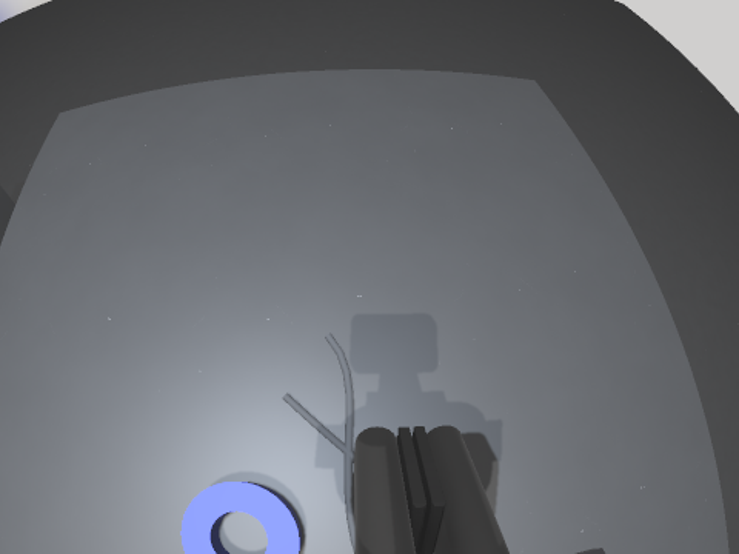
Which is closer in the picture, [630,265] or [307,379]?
[307,379]

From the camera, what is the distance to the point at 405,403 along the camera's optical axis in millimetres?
235

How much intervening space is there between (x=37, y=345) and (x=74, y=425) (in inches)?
2.95

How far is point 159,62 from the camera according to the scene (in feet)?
5.733

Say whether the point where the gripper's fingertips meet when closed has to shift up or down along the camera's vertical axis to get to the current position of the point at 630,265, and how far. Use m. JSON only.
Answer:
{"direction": "up", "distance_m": 0.050}

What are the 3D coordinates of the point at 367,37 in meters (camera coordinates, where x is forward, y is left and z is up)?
(1.977, 0.003, 1.378)

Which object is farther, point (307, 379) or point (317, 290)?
point (317, 290)

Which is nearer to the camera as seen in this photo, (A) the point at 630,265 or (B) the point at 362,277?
(B) the point at 362,277

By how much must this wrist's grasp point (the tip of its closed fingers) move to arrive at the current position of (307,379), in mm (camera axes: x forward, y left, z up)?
(158, 47, -25)

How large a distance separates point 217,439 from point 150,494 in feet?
0.193

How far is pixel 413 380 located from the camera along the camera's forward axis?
243 millimetres

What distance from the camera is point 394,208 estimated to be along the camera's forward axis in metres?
0.311

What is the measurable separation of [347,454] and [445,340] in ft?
0.326

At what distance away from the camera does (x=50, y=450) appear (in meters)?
0.186

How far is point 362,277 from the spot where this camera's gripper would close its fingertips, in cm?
20.2

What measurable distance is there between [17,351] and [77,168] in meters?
0.192

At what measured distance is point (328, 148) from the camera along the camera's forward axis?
1.111ft

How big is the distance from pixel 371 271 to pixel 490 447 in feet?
0.476

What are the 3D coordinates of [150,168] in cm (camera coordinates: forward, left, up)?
(31.1, 20.0, 10.0)

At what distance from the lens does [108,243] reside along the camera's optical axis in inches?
10.58

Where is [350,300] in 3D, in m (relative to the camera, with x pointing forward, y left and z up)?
(0.267, 0.013, -0.016)

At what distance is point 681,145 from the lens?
1.914m

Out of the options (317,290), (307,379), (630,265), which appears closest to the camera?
(307,379)

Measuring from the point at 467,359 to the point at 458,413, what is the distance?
0.038 metres

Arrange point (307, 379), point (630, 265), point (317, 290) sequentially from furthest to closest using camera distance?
point (630, 265) > point (317, 290) > point (307, 379)

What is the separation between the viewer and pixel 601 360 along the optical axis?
26.1 centimetres
